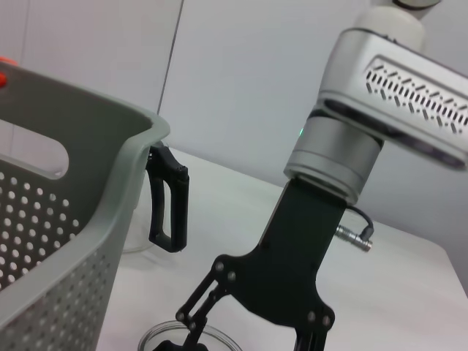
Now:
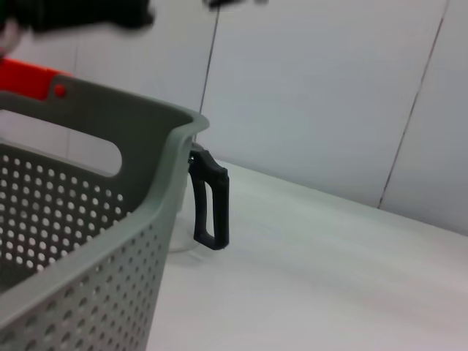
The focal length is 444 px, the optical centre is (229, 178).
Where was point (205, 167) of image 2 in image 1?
[164, 165]
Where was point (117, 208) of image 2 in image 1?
[62, 214]
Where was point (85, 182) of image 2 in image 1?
[26, 184]
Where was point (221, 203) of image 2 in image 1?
[180, 204]
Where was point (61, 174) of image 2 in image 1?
[0, 173]
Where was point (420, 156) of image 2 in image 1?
[379, 157]
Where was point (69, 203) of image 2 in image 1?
[8, 206]
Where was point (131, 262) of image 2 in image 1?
[73, 290]
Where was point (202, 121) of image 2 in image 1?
[162, 126]
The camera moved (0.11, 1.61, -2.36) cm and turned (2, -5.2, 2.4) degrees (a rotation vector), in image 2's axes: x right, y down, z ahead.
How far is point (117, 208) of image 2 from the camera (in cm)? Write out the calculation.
In image 1: (62, 214)
Lens distortion: small
Without the rotation = (62, 214) rotated by (-2, 5.2, -2.4) degrees = (108, 234)
Shift in y = 234 - 208 = 26 px
Pixels from centre = 234 - 178 = 56 px
Depth = (focal length × move down - pixels from centre × move ahead) / shift = (444 × 1.61 - 56 × (-2.36)) / 26 = (714.84 - (-132.16)) / 26 = 847 / 26 = 32.6 cm
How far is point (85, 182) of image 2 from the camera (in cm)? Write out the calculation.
In image 1: (26, 184)
Lens distortion: small
Without the rotation = (26, 184) rotated by (-2, 5.2, -2.4) degrees = (73, 206)
Shift in y = 206 - 182 = 24 px
Pixels from centre = 206 - 178 = 28 px
Depth = (focal length × move down - pixels from centre × move ahead) / shift = (444 × 1.61 - 28 × (-2.36)) / 24 = (714.84 - (-66.08)) / 24 = 780.92 / 24 = 32.5 cm
